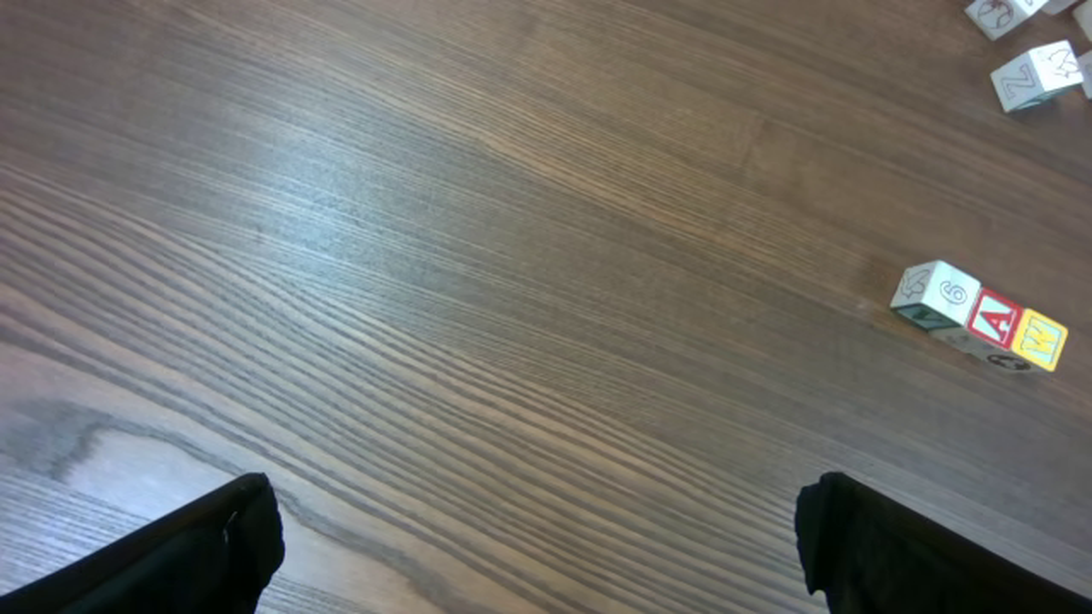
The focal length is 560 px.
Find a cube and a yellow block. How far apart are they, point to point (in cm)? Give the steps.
Cube: at (939, 289), depth: about 32.7 cm
Yellow block: at (1041, 333), depth: about 32.8 cm
Gap in the image plane: about 6.8 cm
Depth gap = 32.8 - 32.7 = 0.1 cm
Total distance = sqrt(gap in the image plane^2 + depth gap^2) = sqrt(6.8^2 + 0.1^2) = 6.8 cm
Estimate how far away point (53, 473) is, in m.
0.30
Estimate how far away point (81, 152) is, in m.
0.33
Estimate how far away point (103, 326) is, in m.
0.32
